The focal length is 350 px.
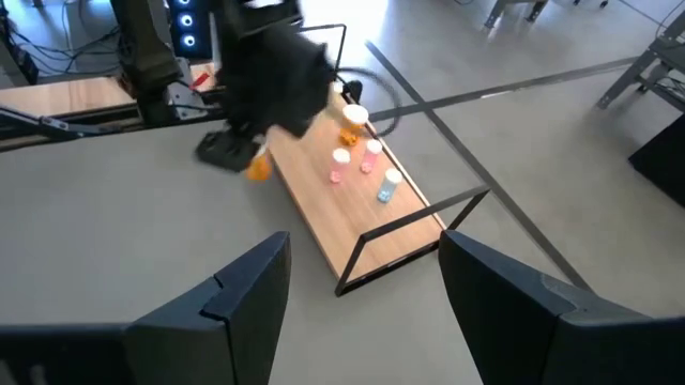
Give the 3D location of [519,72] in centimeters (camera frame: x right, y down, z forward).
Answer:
(137.1, -90.8, 266.0)

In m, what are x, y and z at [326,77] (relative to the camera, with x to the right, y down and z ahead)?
(-0.013, -0.108, 0.334)

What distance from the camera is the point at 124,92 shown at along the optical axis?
2.247ft

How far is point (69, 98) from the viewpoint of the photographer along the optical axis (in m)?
0.66

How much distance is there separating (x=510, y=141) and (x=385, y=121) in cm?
78.9

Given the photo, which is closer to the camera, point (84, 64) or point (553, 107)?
point (84, 64)

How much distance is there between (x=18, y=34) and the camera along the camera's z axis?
198.6cm

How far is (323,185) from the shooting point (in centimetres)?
58.7

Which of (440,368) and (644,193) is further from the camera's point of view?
(644,193)

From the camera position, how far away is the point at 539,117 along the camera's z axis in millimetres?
2358

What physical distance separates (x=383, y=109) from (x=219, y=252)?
1.78 metres

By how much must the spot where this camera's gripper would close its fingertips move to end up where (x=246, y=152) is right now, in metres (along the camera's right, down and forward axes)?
(-0.115, -0.061, 0.279)

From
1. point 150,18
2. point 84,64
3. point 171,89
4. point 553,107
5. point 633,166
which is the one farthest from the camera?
point 553,107

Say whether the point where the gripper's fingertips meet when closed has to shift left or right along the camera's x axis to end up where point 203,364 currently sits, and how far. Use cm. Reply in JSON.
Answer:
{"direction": "left", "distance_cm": 3.1}

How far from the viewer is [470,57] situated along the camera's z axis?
2681 mm

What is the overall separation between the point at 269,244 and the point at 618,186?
258.3cm

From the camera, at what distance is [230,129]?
1.312 feet

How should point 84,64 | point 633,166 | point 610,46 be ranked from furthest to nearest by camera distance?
point 610,46, point 633,166, point 84,64

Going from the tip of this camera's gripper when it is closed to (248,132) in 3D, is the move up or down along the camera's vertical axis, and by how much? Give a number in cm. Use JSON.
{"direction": "up", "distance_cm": 8.6}

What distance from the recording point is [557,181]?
6.586ft

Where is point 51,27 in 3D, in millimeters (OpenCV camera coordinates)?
(-1738, -982, 2079)

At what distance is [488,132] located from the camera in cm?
217.8

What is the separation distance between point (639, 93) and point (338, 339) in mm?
3416

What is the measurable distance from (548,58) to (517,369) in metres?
3.46

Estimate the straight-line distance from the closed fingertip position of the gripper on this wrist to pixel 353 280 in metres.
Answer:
0.41

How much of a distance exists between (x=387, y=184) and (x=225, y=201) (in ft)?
0.89

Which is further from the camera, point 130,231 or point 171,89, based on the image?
point 171,89
